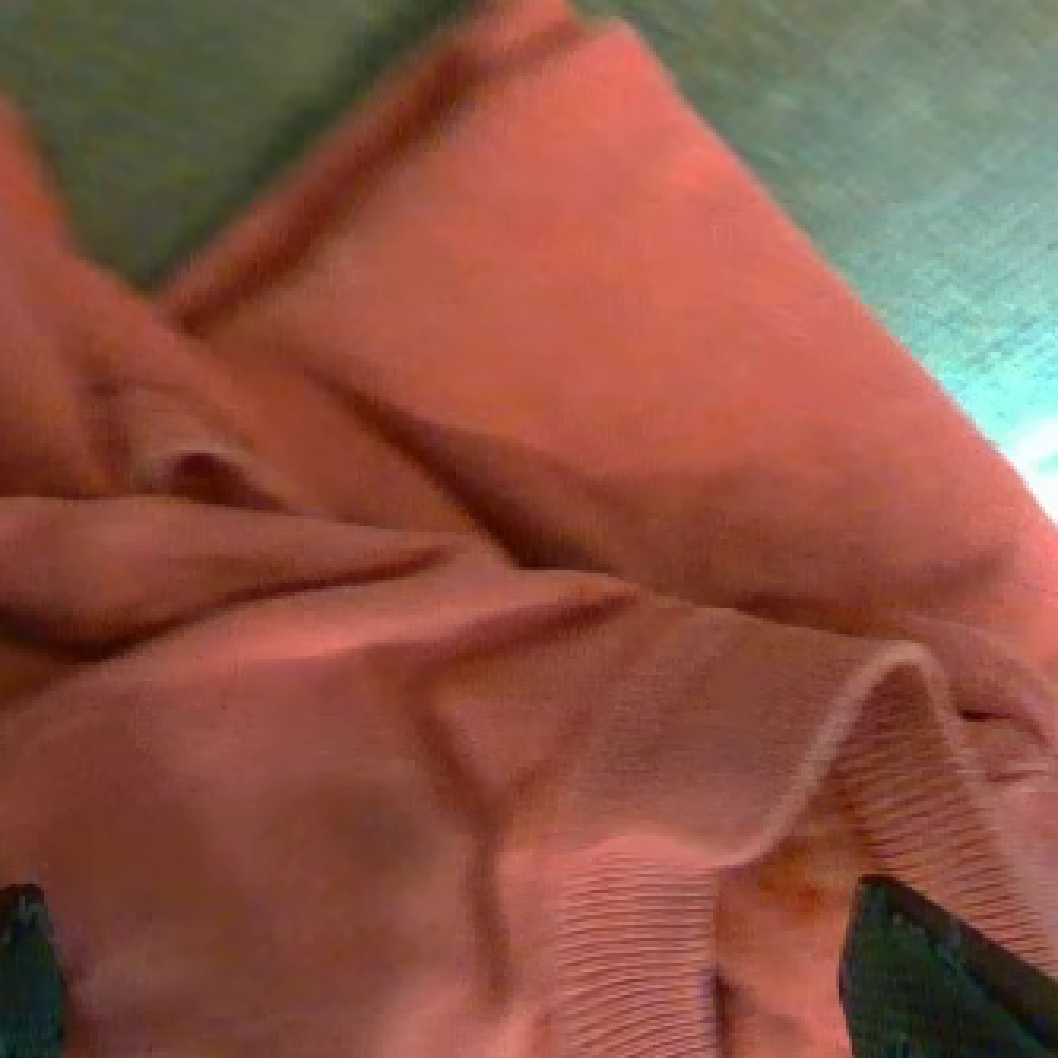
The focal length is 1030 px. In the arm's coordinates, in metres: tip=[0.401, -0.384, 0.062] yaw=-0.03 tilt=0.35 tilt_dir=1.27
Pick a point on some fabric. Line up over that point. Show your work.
Fabric: at (346, 603)
Going straight down, the gripper lands at: (424, 817)
Gap right in the picture ≈ -0.009 m
Gap up in the picture ≈ 0.026 m
Picture right, in the arm's axes = (cos(yaw), sin(yaw)) = (cos(-0.03), sin(-0.03)) = (1.000, -0.030)
Picture up, in the arm's axes = (-sin(yaw), cos(yaw)) = (0.030, 1.000)
Move = gap right × picture right + gap up × picture up = -0.009 × (1.000, -0.030) + 0.026 × (0.030, 1.000) = (-0.008, 0.026) m
New position = tip + move = (0.401, -0.384) + (-0.008, 0.026) = (0.393, -0.358) m
Distance to move = √((-0.008)² + 0.026²) = 0.027 m
Already lined up (within 0.02 m)? 0.027 ≥ 0.02, so no
